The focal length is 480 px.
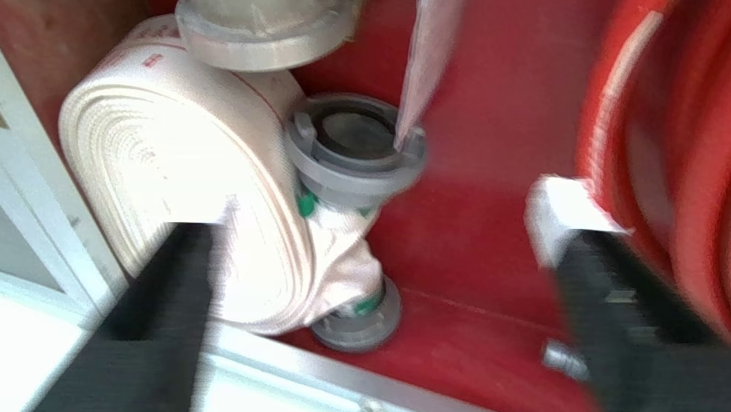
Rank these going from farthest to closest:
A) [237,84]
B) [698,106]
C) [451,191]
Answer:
1. [451,191]
2. [237,84]
3. [698,106]

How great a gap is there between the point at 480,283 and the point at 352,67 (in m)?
0.276

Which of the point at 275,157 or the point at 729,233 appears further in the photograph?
the point at 275,157

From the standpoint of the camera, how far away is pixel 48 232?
0.399 m

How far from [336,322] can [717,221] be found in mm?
353

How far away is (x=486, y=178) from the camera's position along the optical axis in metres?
0.431

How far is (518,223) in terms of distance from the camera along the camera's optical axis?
45.8 cm

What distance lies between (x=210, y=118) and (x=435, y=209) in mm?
241

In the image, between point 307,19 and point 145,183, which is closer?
point 307,19

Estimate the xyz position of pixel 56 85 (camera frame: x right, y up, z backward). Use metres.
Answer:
(-0.218, 0.085, -0.339)

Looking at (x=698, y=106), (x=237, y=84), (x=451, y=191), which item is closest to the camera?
(x=698, y=106)

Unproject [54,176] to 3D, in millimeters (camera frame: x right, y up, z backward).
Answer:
(-228, 21, -351)

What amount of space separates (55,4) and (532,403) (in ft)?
1.725

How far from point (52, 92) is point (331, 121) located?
0.198 m

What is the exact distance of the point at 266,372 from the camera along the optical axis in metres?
0.451

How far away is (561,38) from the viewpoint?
0.332 m

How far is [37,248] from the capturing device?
0.423 m

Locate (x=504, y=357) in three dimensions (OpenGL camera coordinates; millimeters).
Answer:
(146, -160, -522)

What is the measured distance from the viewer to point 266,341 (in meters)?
0.465

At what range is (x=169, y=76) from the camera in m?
0.313

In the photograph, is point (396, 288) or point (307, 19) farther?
point (396, 288)

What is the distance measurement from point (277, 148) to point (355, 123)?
0.064m

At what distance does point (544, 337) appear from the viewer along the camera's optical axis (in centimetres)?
53.7
